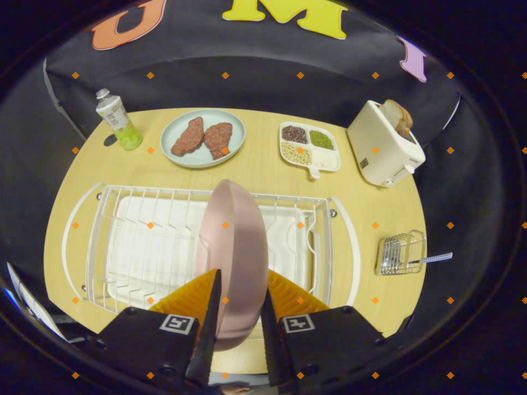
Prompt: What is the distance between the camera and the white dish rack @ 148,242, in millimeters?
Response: ~277 millimeters

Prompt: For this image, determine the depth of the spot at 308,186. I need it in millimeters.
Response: ~409 millimeters

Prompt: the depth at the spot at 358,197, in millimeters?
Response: ~421 millimeters

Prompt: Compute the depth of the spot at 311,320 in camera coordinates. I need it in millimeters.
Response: ~63 millimeters

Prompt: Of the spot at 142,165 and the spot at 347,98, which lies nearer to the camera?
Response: the spot at 142,165

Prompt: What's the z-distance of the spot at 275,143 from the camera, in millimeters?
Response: ~452 millimeters

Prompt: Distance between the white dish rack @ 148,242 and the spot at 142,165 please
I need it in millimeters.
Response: ~221 millimeters

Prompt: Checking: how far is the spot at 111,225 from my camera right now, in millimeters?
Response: ~270 millimeters

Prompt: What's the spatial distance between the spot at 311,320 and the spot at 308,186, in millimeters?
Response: ~369 millimeters

